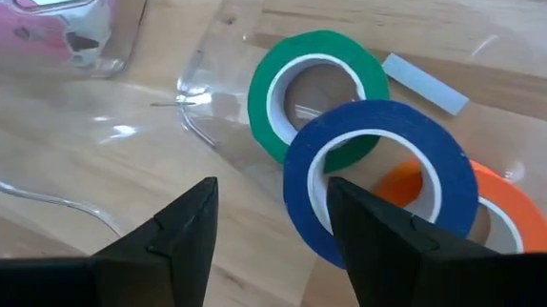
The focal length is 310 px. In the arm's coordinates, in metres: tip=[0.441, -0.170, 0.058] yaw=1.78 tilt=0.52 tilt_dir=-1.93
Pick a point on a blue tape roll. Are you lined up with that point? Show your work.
Blue tape roll: at (377, 178)
Where the gripper would land: (285, 182)
Error right in the image ~ 0.029 m
Error up in the image ~ -0.006 m
Image right, in the arm's axes = (cos(yaw), sin(yaw)) = (cos(1.78), sin(1.78)) = (-0.208, 0.978)
Image up, in the arm's axes = (-sin(yaw), cos(yaw)) = (-0.978, -0.208)
Move = error right * image right + error up * image up = 0.029 * (-0.208, 0.978) + (-0.006) * (-0.978, -0.208) = (0.000, 0.030) m
Target = tip + move = (0.441, -0.170) + (0.000, 0.030) = (0.441, -0.140) m
Distance to move = sqrt(0.000**2 + 0.030**2) = 0.030 m
Lined up (within 0.02 m)? 0.030 >= 0.02, so no
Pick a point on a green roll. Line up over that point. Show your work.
Green roll: at (315, 107)
Where the gripper would land: (285, 182)
Error right in the image ~ -0.001 m
Error up in the image ~ 0.029 m
Image right, in the arm's axes = (cos(yaw), sin(yaw)) = (cos(1.78), sin(1.78)) = (-0.208, 0.978)
Image up, in the arm's axes = (-sin(yaw), cos(yaw)) = (-0.978, -0.208)
Move = error right * image right + error up * image up = -0.001 * (-0.208, 0.978) + 0.029 * (-0.978, -0.208) = (-0.028, -0.007) m
Target = tip + move = (0.441, -0.170) + (-0.028, -0.007) = (0.413, -0.177) m
Distance to move = sqrt((-0.028)**2 + (-0.007)**2) = 0.029 m
Lined up to begin with (within 0.02 m)? 0.029 >= 0.02, so no
